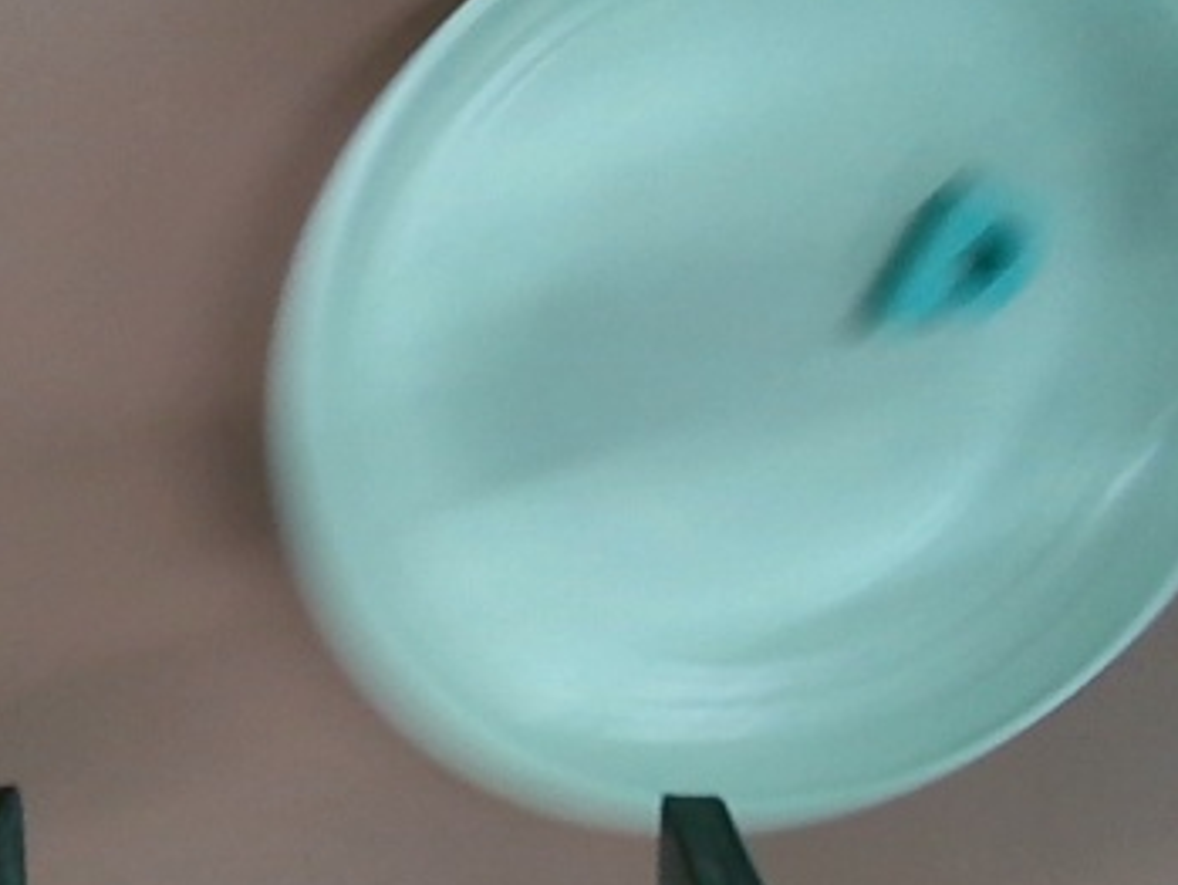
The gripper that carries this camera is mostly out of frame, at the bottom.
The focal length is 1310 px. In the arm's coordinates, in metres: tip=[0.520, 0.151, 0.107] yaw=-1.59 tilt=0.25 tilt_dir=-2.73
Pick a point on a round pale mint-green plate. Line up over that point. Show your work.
Round pale mint-green plate: at (703, 481)
Going straight down, the gripper lands at: (325, 526)
Offset right in the image: about 0.079 m
Offset up in the image: about -0.003 m
Image right, in the arm's axes = (cos(yaw), sin(yaw)) = (cos(-1.59), sin(-1.59)) = (-0.019, -1.000)
Image up, in the arm's axes = (-sin(yaw), cos(yaw)) = (1.000, -0.019)
Move = offset right * image right + offset up * image up = 0.079 * (-0.019, -1.000) + (-0.003) * (1.000, -0.019) = (-0.005, -0.079) m
New position = tip + move = (0.520, 0.151) + (-0.005, -0.079) = (0.515, 0.072) m
Distance to move = sqrt((-0.005)^2 + (-0.079)^2) = 0.079 m
Lined up before moving (within 0.02 m)? 0.079 >= 0.02, so no
